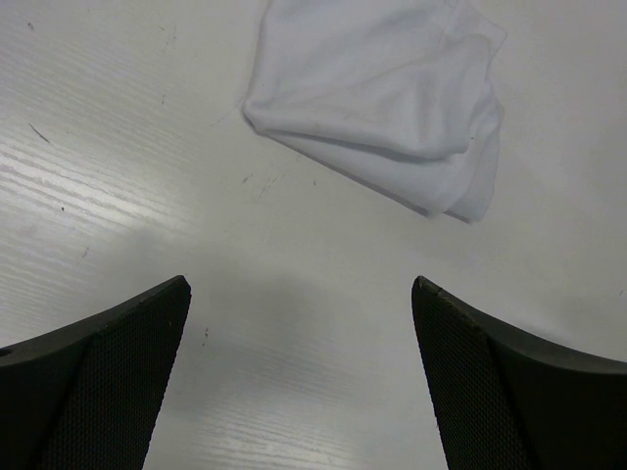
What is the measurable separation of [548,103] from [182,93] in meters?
0.36

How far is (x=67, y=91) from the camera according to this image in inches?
8.25

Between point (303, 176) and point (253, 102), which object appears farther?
point (303, 176)

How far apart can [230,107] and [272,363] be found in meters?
0.17

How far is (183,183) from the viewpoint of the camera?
9.29 inches

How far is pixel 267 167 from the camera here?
25.9 centimetres

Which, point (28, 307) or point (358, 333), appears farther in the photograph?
point (358, 333)

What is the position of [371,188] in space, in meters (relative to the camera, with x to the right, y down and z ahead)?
(0.045, -0.038, 0.295)

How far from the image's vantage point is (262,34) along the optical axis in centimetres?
25.3

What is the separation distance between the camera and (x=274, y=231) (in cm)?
26.1

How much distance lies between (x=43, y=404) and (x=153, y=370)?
47 mm

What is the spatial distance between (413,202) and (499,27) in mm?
178

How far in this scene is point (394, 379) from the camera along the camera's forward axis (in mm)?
303

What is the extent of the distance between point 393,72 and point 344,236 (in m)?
0.12

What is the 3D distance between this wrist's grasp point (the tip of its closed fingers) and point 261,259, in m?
0.11

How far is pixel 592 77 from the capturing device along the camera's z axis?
424 millimetres

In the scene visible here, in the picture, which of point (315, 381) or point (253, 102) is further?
point (315, 381)

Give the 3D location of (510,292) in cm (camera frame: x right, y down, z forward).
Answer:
(18.7, 5.1, 36.2)

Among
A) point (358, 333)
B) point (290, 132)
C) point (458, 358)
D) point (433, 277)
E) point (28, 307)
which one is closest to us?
point (458, 358)

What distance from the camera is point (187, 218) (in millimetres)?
237

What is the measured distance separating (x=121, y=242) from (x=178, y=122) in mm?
80

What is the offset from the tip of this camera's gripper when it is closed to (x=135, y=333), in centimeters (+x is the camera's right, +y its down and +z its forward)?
(-4.2, 0.9, -4.6)

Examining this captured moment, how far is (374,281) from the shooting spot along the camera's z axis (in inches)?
11.63

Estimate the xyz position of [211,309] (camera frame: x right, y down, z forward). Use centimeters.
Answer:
(-6.5, 4.5, 24.3)

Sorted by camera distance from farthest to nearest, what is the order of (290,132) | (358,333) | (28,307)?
1. (358,333)
2. (290,132)
3. (28,307)

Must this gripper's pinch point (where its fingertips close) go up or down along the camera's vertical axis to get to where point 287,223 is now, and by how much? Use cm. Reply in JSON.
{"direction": "up", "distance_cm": 2.7}

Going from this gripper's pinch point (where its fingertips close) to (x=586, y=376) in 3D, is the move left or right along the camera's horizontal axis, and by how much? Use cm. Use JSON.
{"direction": "right", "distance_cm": 4.4}
